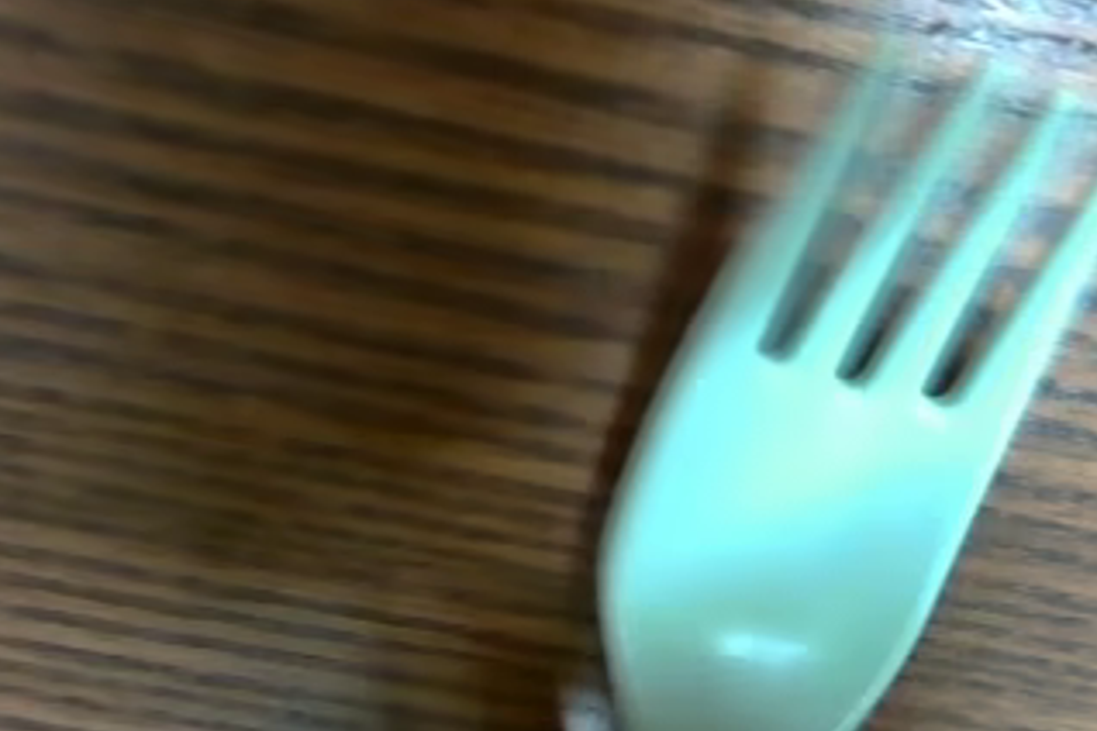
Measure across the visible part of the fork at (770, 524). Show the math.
Physical span ≈ 2.6 cm
Endpoints: (632, 455), (934, 607)
Span in pixels = √((934 - 632)² + (607 - 455)²) = 338 px
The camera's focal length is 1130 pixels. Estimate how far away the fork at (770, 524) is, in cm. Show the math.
Depth = focal length · physical span / span in pixels = 1130 · 2.6 / 338 = 8.7 cm
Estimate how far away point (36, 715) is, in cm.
9.1
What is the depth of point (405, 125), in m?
0.075
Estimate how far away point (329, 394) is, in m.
0.082
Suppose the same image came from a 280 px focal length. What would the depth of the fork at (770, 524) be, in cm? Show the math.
Depth = focal length · physical span / span in pixels = 280 · 2.6 / 338 = 2.2 cm
